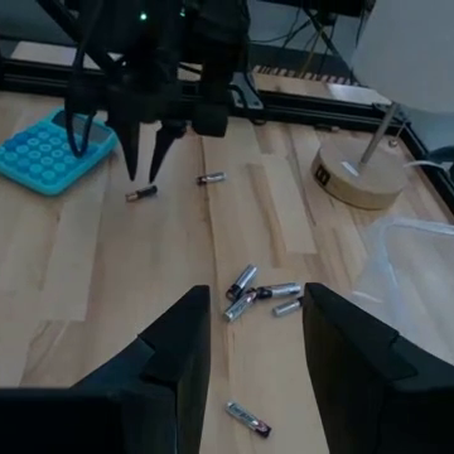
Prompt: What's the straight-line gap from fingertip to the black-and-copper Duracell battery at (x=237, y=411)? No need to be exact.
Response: I'd put it at 29 centimetres.

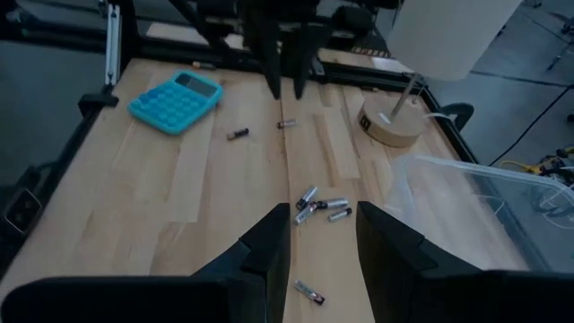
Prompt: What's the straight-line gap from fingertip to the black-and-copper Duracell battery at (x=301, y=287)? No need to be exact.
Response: I'd put it at 30 centimetres.

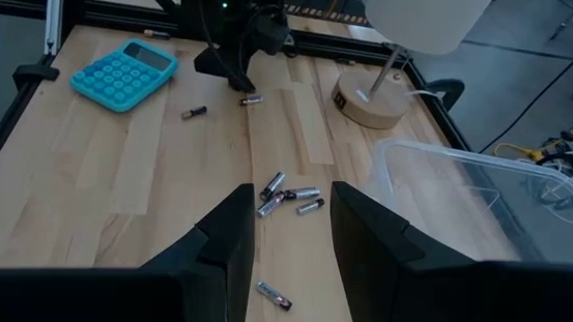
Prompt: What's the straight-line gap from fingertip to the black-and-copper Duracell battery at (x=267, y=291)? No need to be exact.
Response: I'd put it at 31 centimetres.

